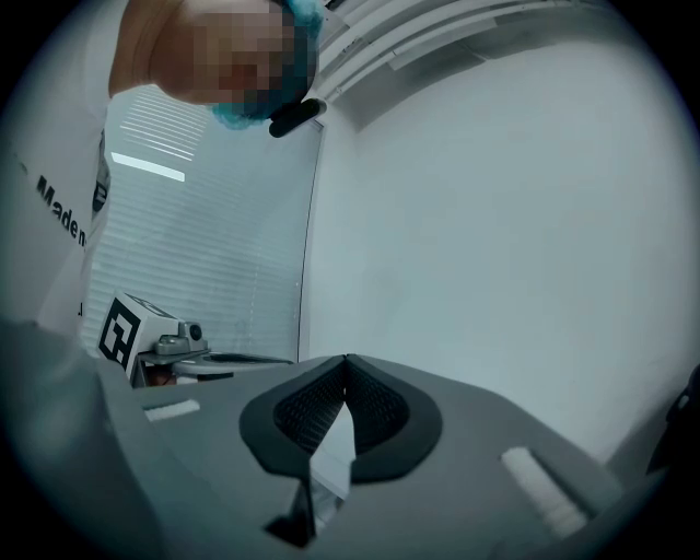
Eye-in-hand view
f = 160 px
- Find the depth of pixel <238, 216>. I need it in cm.
- 48.8cm.
- Tell me if the blinds @ <208, 253> is nearer to the camera than 20cm. Write 1 for yes and 0 for no.
- 0
- Report the depth value at pixel <416, 131>. I need it in cm.
- 68.6cm.
